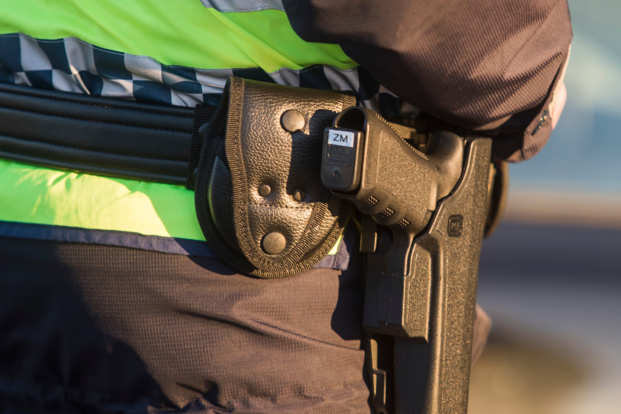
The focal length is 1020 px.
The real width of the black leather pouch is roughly 0.097 m.
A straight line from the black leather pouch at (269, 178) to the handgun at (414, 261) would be 0.115 m long.
